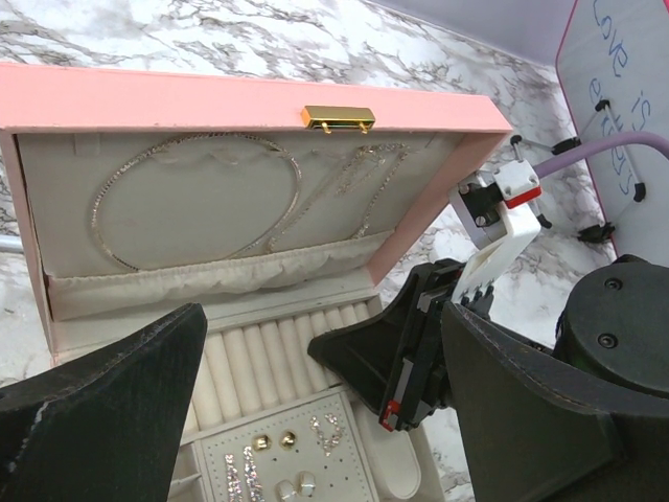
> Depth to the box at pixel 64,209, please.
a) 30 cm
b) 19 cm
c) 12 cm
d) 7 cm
b) 19 cm
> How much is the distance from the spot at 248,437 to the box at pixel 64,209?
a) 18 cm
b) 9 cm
a) 18 cm
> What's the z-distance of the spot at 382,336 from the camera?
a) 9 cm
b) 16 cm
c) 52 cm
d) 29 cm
d) 29 cm
